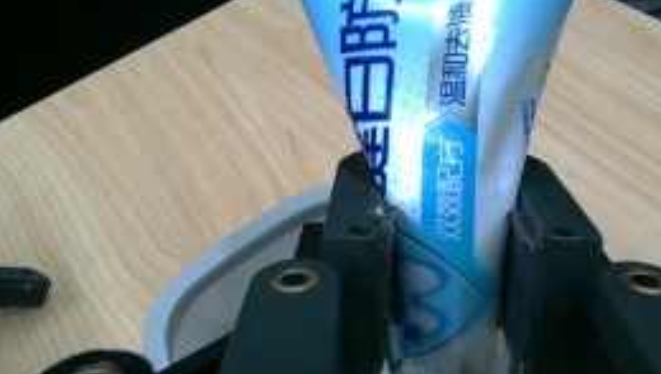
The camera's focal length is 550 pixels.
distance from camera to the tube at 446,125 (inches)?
approximately 3.2 inches

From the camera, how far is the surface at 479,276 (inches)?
approximately 3.3 inches

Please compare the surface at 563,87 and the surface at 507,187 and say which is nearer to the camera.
the surface at 507,187

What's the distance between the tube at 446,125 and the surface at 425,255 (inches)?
approximately 0.8 inches

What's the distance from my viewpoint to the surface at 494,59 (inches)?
approximately 3.1 inches

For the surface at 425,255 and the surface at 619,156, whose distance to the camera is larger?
the surface at 619,156

